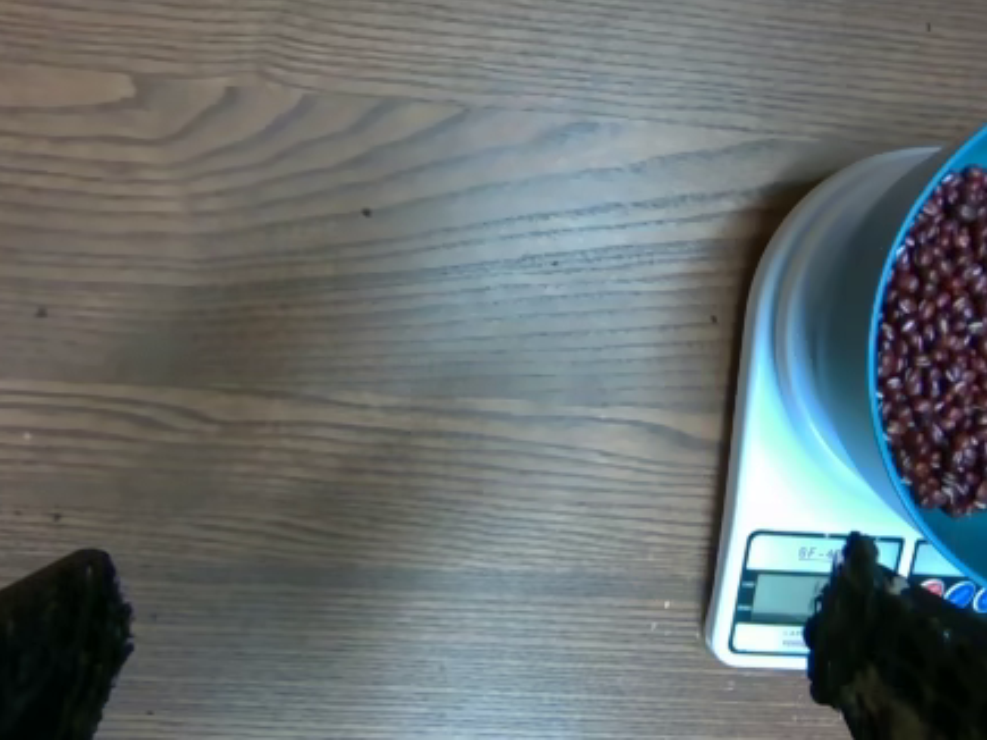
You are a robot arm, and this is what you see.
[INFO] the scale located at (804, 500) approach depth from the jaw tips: 0.169 m.
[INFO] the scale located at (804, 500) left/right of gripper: Right.
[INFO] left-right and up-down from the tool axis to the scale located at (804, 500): Right 0.131 m, then down 0.121 m.
